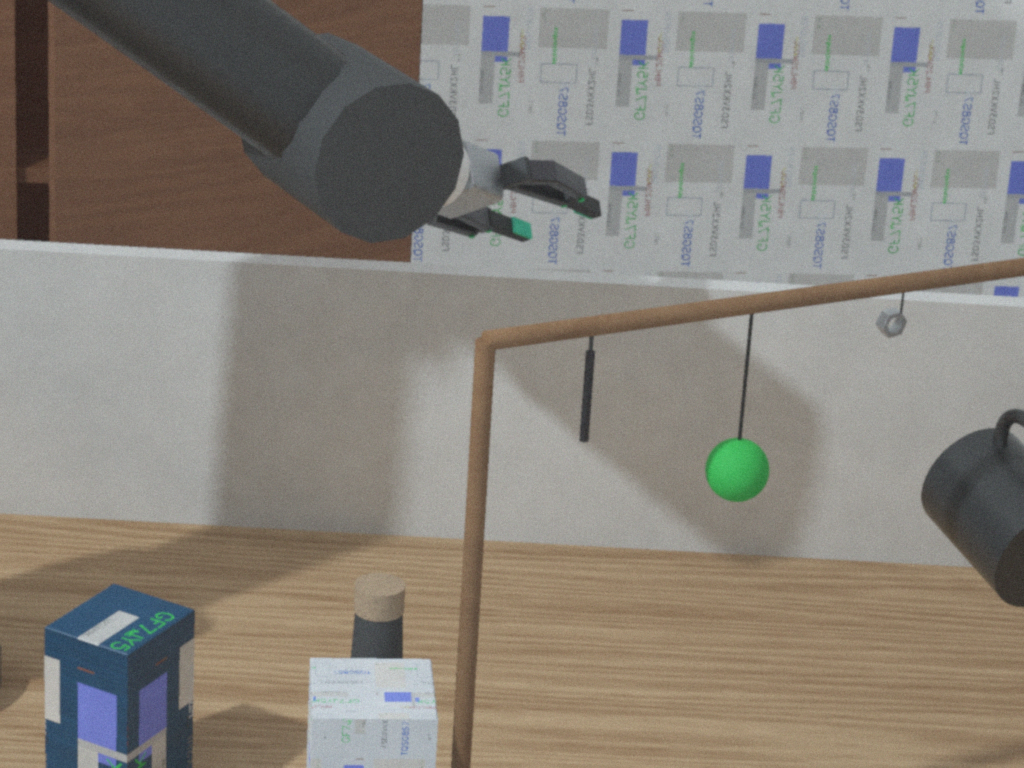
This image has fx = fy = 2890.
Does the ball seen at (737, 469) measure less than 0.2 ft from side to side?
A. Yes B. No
A.
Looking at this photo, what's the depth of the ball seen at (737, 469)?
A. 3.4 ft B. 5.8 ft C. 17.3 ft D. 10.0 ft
B.
